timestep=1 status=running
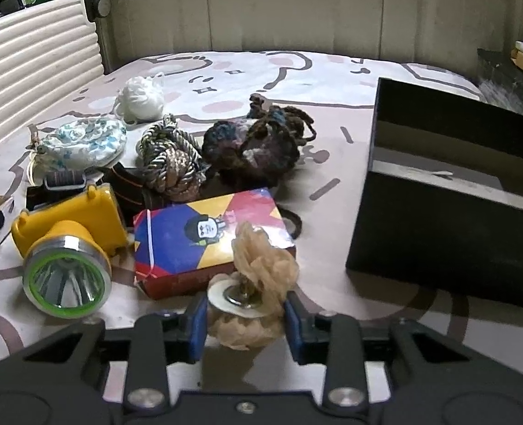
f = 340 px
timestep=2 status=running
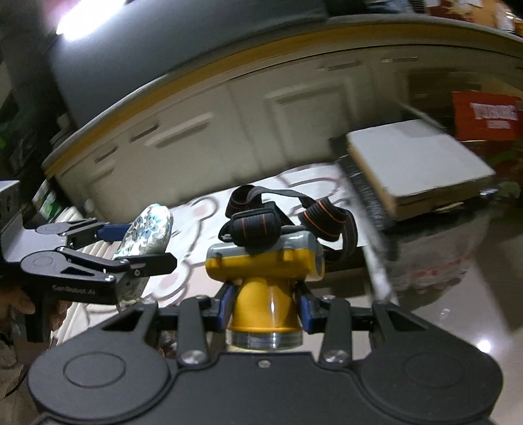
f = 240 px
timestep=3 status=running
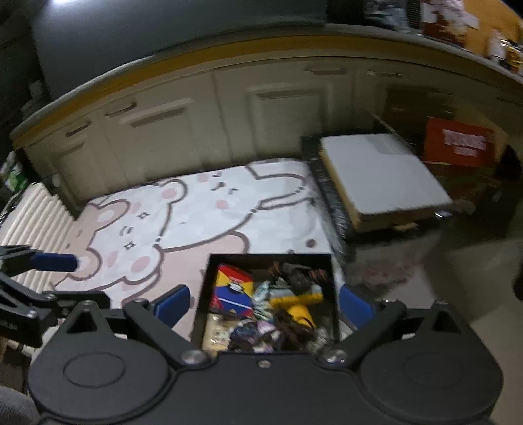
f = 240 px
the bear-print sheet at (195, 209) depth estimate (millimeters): 570
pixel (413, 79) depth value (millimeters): 495
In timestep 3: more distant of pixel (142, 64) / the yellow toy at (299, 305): pixel (142, 64)
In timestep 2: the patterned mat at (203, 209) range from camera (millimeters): 644
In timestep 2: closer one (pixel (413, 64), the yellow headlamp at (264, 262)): yellow headlamp at (264, 262)
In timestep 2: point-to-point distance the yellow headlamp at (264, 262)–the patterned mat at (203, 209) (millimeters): 559
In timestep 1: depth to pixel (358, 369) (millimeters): 65
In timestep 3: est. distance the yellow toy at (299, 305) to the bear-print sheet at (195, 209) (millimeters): 363
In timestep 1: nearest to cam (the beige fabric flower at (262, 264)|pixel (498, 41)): beige fabric flower at (262, 264)
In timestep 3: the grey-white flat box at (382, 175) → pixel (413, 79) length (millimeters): 391
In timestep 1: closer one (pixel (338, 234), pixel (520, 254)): pixel (520, 254)
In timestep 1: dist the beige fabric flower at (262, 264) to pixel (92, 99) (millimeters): 507
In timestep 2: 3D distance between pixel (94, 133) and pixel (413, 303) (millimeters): 928
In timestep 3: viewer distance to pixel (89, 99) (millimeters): 441
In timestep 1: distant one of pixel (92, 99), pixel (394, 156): pixel (92, 99)
